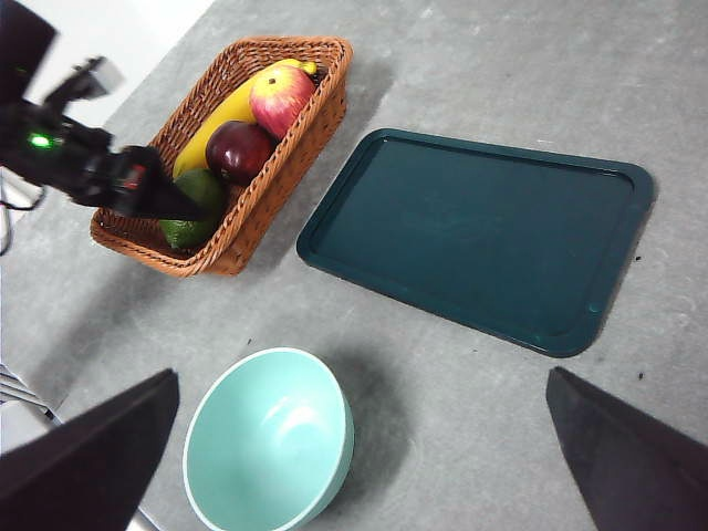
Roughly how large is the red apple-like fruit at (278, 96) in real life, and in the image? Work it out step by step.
Physical size ≈ 6.9 cm
Edge pixels: (259, 123), (299, 68)
Apparent size = √((299 - 259)² + (123 - 68)²) = 68 px
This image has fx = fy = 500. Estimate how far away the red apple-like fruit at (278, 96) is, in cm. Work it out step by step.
Depth = focal length × physical size / apparent size = 500 × 6.9 / 68 = 50.7 cm
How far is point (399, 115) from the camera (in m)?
0.515
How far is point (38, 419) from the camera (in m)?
0.483
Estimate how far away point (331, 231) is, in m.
0.465
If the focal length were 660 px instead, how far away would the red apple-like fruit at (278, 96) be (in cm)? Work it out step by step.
Depth = focal length × physical size / apparent size = 660 × 6.9 / 68 = 67.0 cm
